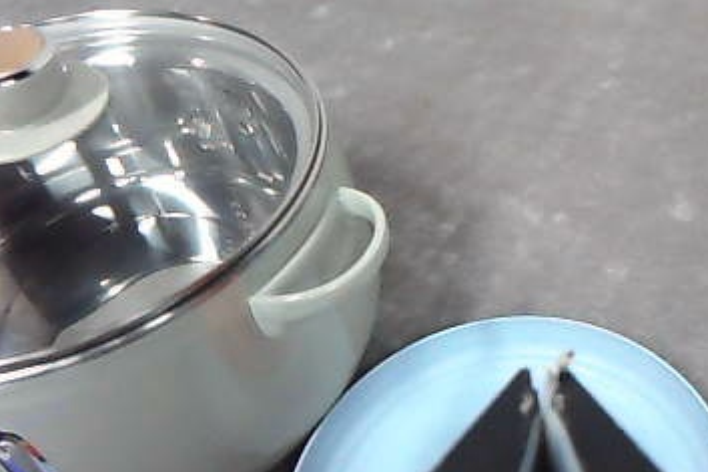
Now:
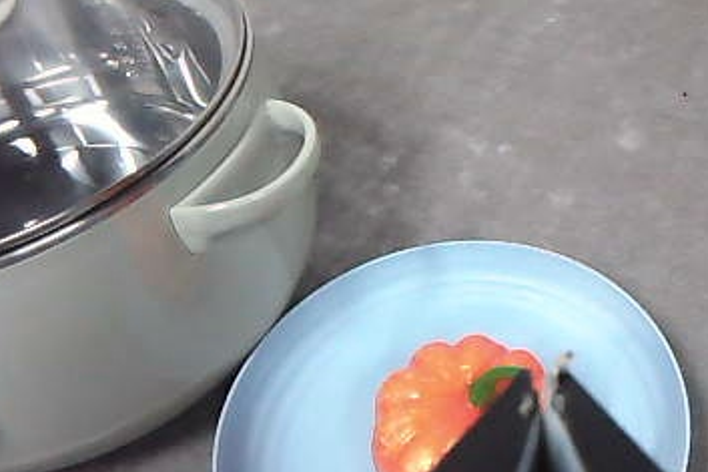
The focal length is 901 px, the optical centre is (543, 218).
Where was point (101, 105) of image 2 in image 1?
[179, 175]
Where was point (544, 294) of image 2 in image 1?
[599, 370]
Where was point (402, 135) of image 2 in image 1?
[461, 202]
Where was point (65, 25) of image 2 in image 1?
[147, 100]
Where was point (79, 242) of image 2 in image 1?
[166, 332]
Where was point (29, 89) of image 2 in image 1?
[110, 157]
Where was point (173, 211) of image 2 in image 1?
[253, 301]
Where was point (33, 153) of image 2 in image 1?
[112, 219]
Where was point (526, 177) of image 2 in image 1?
[581, 247]
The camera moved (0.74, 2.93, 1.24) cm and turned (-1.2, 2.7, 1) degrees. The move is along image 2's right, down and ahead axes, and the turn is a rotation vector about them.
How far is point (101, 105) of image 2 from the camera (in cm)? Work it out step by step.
Match in image 1: (179, 175)
Lens distortion: small
Without the rotation = (179, 175) rotated by (1.2, -2.7, -1) degrees = (127, 162)
Shift in y = 162 − 105 = 57 px
Pixels from centre = 162 − 218 = -56 px
Depth = (focal length × move down − pixels from centre × move ahead) ÷ shift = (901 × 2.93 − (-56) × 1.24) ÷ 57 = (2639.93 − (-69.44)) ÷ 57 = 2709.37 ÷ 57 = 47.5 cm
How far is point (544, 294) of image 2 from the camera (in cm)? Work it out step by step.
Match in image 1: (599, 370)
Lens distortion: small
Without the rotation = (599, 370) rotated by (1.2, -2.7, -1) degrees = (559, 350)
Shift in y = 350 − 294 = 56 px
Pixels from centre = 350 − 218 = 132 px
Depth = (focal length × move down − pixels from centre × move ahead) ÷ shift = (901 × 2.93 − 132 × 1.24) ÷ 56 = (2639.93 − 163.68) ÷ 56 = 2476.25 ÷ 56 = 44.2 cm
